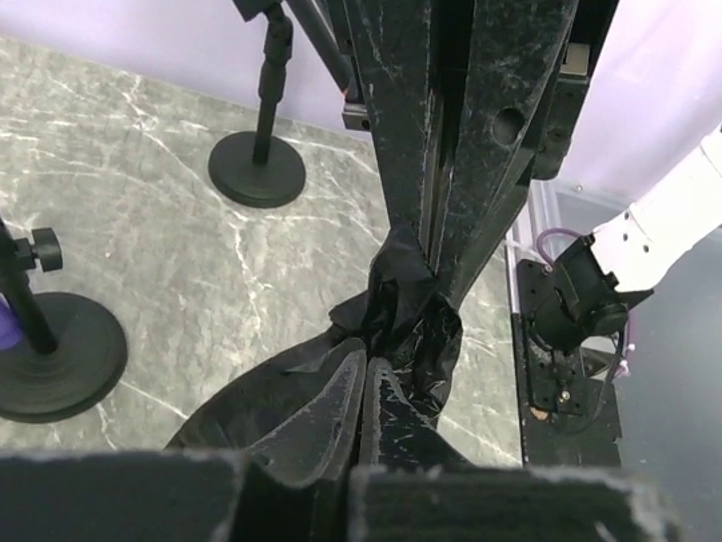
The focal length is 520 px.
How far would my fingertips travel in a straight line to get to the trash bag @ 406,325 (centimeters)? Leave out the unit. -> 1.6
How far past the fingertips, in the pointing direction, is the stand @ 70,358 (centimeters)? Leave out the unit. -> 15.2
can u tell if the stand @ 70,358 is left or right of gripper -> left
